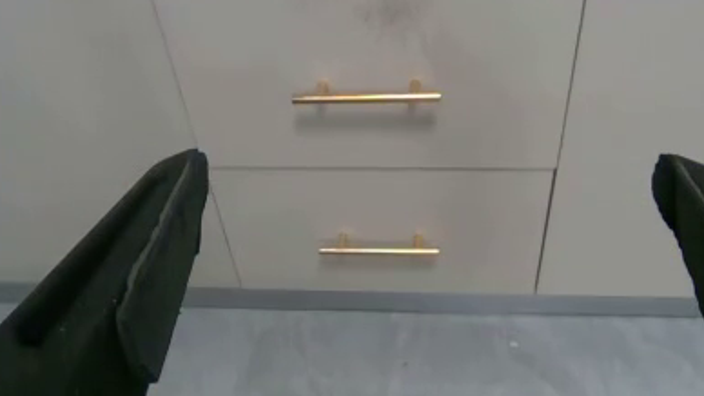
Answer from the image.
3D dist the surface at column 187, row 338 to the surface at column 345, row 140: 45.9cm
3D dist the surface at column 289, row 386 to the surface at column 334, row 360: 7.4cm
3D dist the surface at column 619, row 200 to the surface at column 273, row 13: 47.4cm
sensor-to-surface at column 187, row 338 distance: 94.6cm
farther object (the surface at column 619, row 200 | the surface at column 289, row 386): the surface at column 289, row 386
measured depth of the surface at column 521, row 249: 80.0cm
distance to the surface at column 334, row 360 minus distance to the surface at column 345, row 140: 19.8cm
